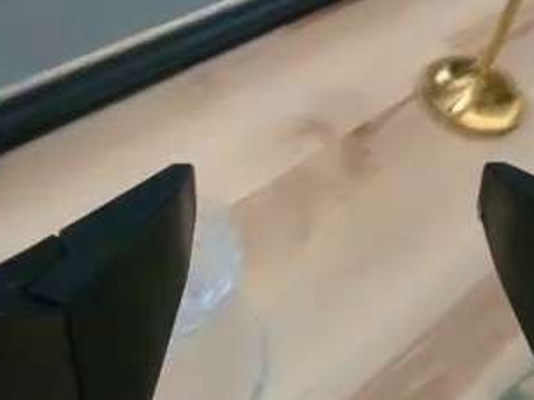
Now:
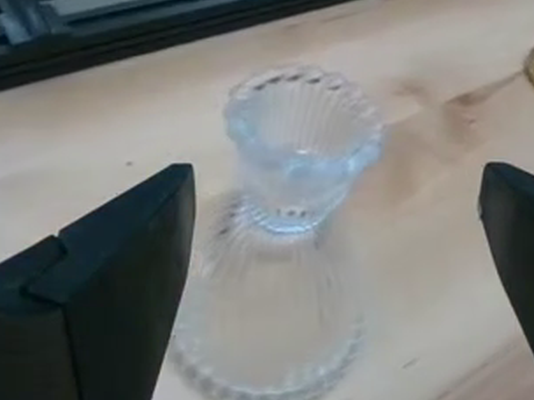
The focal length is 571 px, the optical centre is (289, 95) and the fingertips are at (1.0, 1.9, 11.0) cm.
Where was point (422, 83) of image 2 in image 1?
[324, 118]
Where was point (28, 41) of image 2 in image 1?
out of view
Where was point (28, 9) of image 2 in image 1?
out of view
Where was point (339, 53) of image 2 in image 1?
[249, 96]
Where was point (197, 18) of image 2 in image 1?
[112, 85]
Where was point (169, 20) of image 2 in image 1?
[85, 93]
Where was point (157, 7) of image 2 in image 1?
[73, 82]
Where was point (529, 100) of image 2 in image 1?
[419, 123]
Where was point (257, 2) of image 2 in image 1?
[170, 57]
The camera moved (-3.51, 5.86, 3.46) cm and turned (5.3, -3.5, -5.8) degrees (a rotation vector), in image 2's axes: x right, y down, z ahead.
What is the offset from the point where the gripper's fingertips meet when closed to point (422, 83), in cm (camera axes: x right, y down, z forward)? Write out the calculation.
Match in image 1: (324, 118)
Lens distortion: small
Corrected for the turn = (324, 118) rotated by (-5.3, 3.5, 5.8) degrees = (354, 177)
Disparity in y = 177 - 83 = 94 px
Pixels from centre = 177 - 95 = 82 px
Depth = (focal length * move down - pixels from centre * move ahead) / disparity = (571 * 5.86 - 82 * 3.46) / 94 = (3346.06 - 283.72) / 94 = 3062.34 / 94 = 32.6 cm
Right of the camera = (x - centre x) * depth / focal length = (422 - 289) * 32.6 / 571 = 7.6 cm
Down from the camera = (y - centre y) * depth / focal length = (83 - 95) * 32.6 / 571 = -0.7 cm
Offset = (right, down, depth) - fingertips = (7.6, -0.7, 32.6) - (1.0, 1.9, 11.0) = (6.6, -2.6, 21.6) cm
Between the fingers? no
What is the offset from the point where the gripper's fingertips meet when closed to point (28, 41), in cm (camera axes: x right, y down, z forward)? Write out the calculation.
Match in image 1: out of view, so can't triangulate
Depth by eye ~ 26.9 cm
Right of the camera = (x - centre x) * depth / focal length = (28 - 289) * 26.9 / 571 = -12.3 cm
Down from the camera = (y - centre y) * depth / focal length = (41 - 95) * 26.9 / 571 = -2.5 cm
Offset = (right, down, depth) - fingertips = (-12.3, -2.5, 26.9) - (1.0, 1.9, 11.0) = (-13.3, -4.4, 15.9) cm
Between the fingers? no
